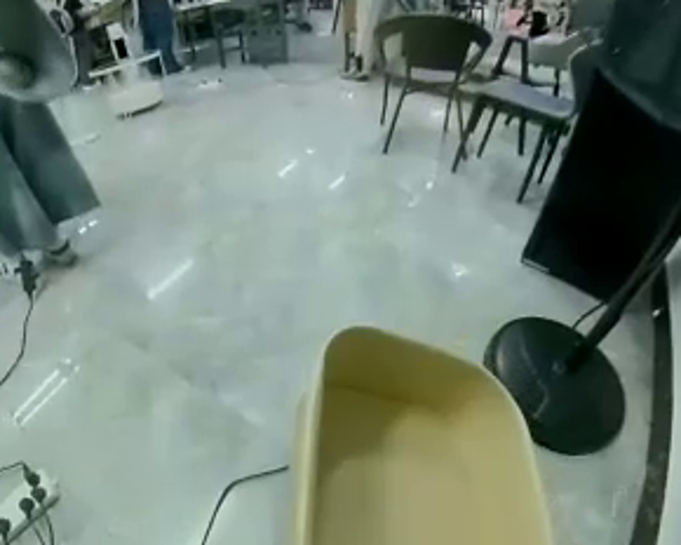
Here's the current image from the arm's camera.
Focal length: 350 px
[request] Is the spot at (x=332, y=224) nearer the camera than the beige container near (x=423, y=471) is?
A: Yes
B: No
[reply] B
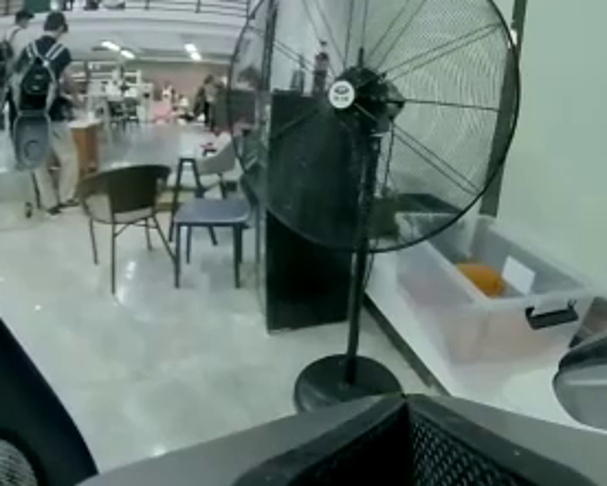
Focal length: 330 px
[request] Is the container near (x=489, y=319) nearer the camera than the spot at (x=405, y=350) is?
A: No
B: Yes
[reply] B
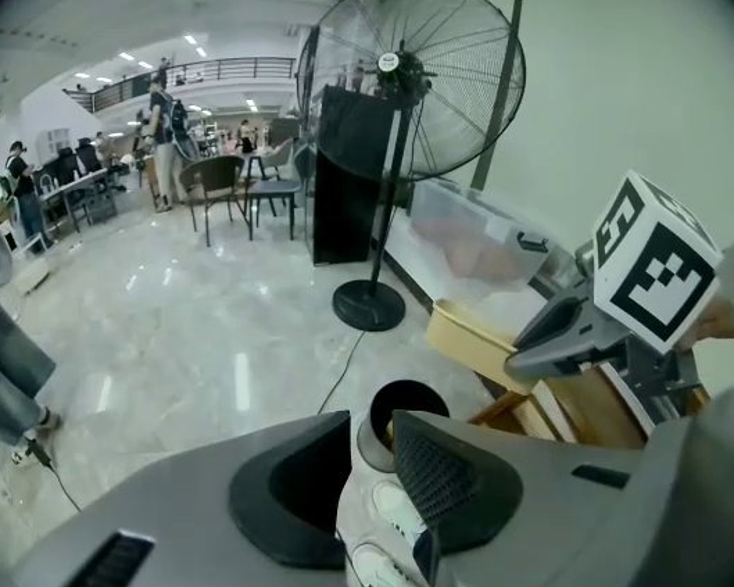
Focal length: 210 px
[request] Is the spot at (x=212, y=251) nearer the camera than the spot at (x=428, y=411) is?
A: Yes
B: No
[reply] B
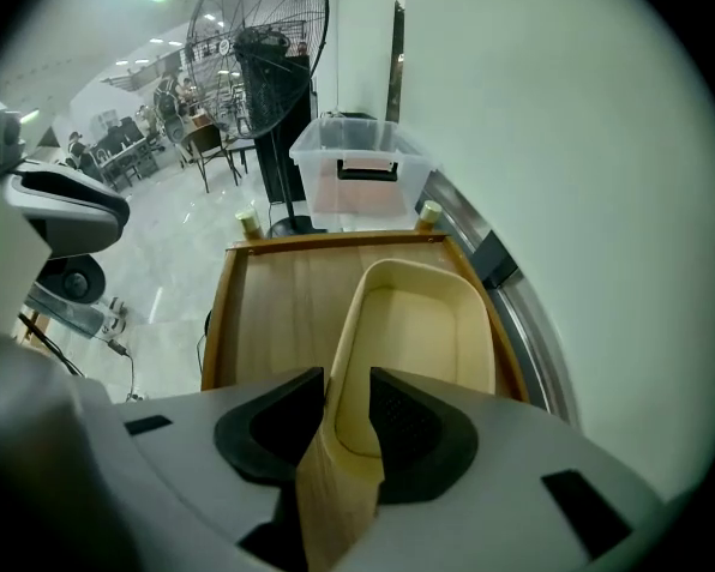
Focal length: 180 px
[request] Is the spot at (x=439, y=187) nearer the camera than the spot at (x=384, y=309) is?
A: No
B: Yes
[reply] A
